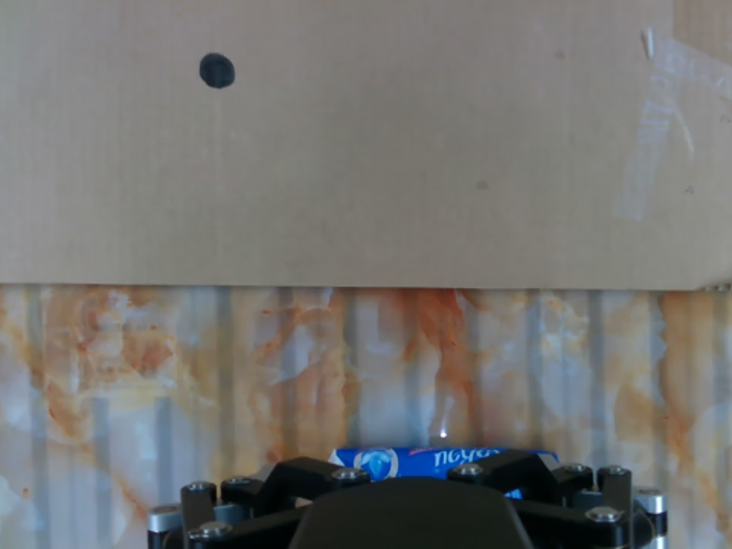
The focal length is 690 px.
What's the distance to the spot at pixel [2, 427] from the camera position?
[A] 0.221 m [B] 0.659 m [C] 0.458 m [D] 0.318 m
C

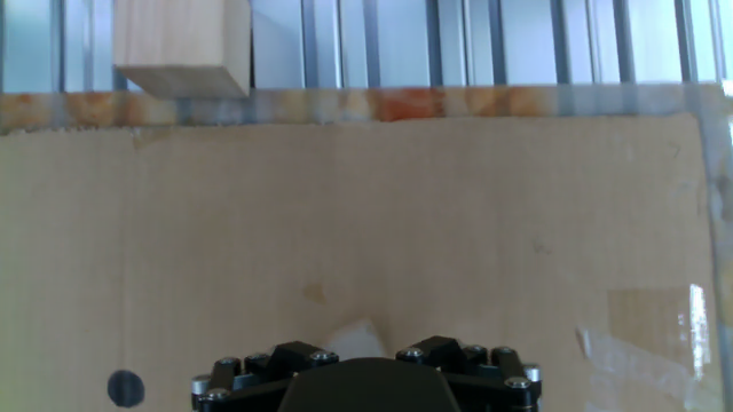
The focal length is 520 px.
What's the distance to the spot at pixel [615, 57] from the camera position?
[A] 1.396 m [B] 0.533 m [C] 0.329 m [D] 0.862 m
C

